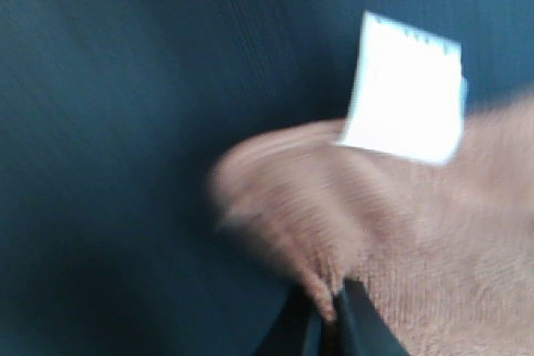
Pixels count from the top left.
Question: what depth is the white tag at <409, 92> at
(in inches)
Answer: It's about 5.7 inches away.

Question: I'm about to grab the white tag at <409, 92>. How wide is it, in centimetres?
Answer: I'd put it at 3.1 centimetres.

